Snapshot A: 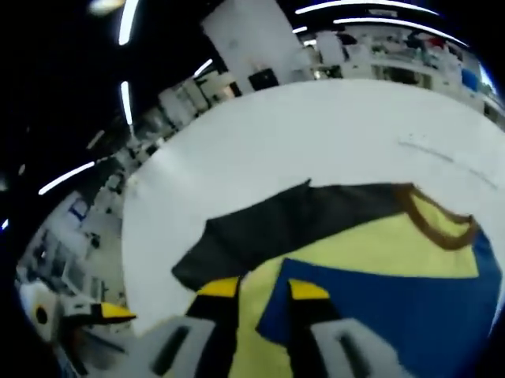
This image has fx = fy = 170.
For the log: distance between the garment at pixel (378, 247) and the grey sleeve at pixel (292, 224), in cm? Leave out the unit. 10.6
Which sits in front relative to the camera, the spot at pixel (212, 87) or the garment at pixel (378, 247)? garment at pixel (378, 247)
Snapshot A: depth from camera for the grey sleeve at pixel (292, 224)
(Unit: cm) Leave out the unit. 19.6
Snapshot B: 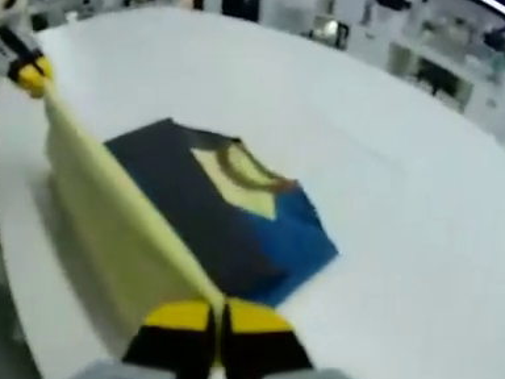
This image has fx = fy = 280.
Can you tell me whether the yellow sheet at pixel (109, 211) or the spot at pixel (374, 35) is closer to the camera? yellow sheet at pixel (109, 211)
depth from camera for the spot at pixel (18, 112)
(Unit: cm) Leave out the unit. 44.3
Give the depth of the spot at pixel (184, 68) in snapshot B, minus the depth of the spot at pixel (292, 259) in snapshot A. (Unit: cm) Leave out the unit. 47.0
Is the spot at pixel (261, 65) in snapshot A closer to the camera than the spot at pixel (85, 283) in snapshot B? no
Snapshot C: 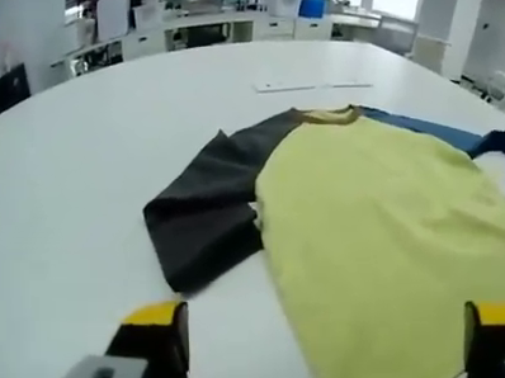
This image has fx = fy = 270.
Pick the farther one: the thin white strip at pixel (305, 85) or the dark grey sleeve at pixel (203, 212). thin white strip
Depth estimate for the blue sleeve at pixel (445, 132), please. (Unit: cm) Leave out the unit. 41.5
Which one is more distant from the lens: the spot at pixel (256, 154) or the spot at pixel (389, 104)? spot at pixel (389, 104)
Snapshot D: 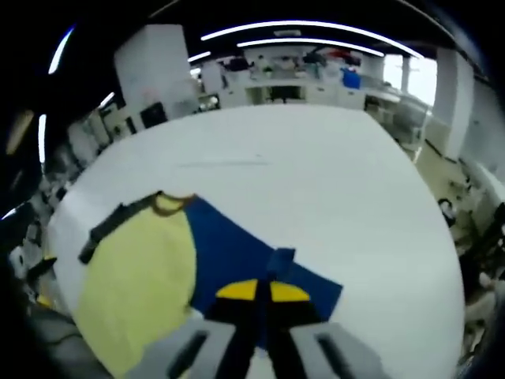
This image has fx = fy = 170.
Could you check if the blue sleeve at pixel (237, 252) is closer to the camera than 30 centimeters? yes
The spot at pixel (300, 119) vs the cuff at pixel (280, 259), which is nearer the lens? cuff at pixel (280, 259)
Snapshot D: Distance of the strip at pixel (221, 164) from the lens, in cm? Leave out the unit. 42.2
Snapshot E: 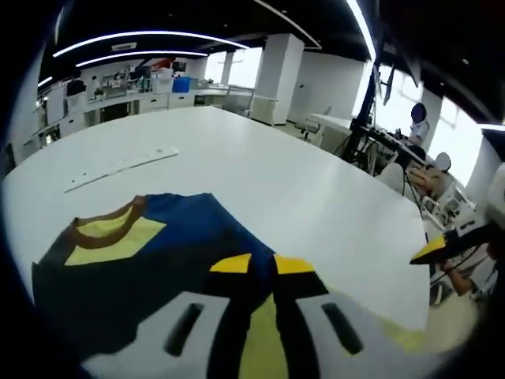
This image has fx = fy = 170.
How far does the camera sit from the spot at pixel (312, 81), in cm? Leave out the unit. 372.0
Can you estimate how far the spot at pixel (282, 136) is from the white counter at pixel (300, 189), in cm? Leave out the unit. 32.9
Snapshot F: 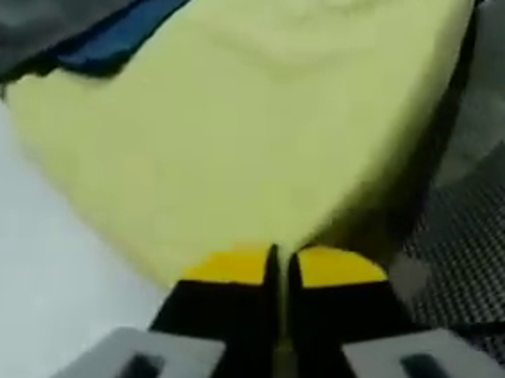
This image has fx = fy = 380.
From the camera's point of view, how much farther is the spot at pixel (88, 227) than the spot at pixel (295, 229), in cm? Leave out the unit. 3.4
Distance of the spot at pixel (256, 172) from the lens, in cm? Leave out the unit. 16.0
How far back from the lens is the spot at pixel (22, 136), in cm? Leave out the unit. 18.5
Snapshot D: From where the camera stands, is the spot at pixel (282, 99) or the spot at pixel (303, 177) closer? spot at pixel (303, 177)
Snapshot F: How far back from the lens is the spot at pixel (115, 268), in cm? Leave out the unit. 16.2
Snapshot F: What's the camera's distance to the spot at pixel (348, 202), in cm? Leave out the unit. 13.7
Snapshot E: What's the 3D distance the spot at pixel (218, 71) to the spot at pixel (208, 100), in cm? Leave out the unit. 390.0
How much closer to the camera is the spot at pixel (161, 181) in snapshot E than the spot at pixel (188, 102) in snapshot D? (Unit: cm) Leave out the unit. 199.7
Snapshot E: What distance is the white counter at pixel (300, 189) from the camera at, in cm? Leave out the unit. 30.5
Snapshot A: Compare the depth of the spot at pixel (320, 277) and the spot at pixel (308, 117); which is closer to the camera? spot at pixel (320, 277)
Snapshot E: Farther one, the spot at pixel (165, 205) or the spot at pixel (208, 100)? spot at pixel (208, 100)
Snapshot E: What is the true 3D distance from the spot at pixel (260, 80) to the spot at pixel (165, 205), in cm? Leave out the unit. 423.9
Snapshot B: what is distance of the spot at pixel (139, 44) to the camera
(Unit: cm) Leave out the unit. 79.8
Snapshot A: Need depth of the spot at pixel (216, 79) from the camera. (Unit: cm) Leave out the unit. 403.8
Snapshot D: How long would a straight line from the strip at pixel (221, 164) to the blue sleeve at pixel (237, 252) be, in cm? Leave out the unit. 26.5
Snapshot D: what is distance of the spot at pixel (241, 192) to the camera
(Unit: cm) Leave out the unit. 33.4
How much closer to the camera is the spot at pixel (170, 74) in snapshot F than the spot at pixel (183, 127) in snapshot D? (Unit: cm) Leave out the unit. 57.6
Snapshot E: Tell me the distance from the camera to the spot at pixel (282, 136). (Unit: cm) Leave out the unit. 57.7
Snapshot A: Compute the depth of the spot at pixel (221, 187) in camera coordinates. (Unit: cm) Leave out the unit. 32.9
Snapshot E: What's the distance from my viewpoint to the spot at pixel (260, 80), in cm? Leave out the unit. 350.3
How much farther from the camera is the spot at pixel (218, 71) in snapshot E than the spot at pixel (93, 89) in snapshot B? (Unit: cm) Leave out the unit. 453.5
